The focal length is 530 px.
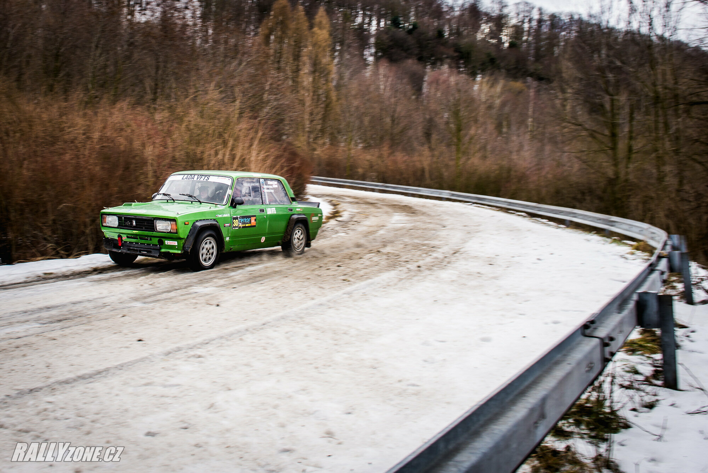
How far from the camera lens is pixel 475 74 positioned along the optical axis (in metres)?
65.6

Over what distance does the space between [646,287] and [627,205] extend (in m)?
16.2

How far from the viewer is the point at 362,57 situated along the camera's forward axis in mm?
65750

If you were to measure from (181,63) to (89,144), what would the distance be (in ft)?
46.6

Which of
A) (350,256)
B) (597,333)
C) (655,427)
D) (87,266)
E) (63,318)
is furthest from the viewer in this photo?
(350,256)

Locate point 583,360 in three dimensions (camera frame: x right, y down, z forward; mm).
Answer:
(1274, 690, 2930)

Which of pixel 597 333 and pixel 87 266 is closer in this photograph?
pixel 597 333

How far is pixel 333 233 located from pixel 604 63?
13.4 m

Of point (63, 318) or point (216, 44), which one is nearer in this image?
point (63, 318)

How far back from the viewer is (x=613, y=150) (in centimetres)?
2039

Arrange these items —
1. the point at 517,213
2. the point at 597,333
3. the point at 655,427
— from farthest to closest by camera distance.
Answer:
the point at 517,213
the point at 655,427
the point at 597,333

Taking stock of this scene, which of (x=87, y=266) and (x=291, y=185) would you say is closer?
(x=87, y=266)

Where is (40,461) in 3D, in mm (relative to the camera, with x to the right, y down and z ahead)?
(-1812, 1303, 3055)

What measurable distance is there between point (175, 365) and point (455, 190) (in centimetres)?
2825

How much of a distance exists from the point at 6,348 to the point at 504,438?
4775 mm

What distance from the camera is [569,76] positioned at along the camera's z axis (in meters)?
23.5

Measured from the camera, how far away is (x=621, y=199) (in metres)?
20.0

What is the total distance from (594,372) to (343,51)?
2311 inches

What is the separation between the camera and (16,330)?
18.0 ft

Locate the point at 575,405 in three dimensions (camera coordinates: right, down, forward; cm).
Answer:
(182, 140, 435)

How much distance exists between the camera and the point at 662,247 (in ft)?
27.9

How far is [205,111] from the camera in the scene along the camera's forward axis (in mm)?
15867

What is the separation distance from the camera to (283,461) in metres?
3.14
